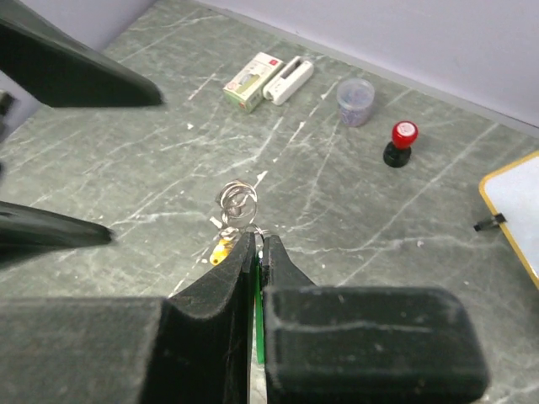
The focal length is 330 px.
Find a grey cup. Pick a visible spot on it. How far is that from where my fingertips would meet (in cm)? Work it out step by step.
Where the fingertips would meet: pixel (268, 237), depth ≈ 14.9 cm
Grey cup: pixel (356, 101), depth ≈ 53.1 cm
Forward = object depth - fingertip depth = 53.1 - 14.9 = 38.2 cm
Right of the fingertips ≈ 13.3 cm
Down from the fingertips ≈ -17.5 cm
Total distance = √(forward² + right² + down²) = √(38.2² + 13.3² + (-17.5)²) = 44.1 cm
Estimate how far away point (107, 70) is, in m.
0.140
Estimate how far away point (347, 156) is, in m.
0.546
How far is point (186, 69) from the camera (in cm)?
67.9
